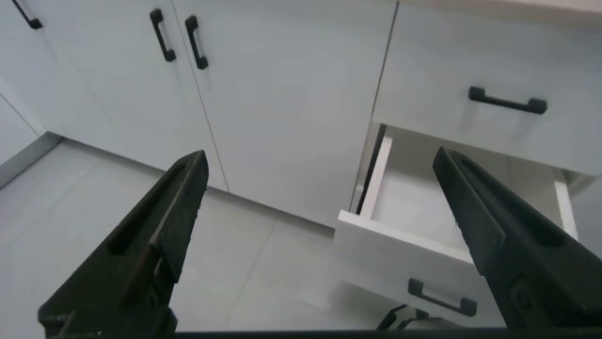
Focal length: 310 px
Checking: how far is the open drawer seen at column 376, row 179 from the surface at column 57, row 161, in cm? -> Around 119.1 centimeters.
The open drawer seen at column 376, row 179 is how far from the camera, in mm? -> I'd estimate 538 millimeters.
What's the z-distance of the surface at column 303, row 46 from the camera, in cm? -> 49.5 centimeters.
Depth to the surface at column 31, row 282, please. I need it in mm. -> The depth is 878 millimeters.
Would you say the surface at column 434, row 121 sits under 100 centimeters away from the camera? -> Yes.
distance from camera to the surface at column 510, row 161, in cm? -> Approximately 70.6 centimeters.
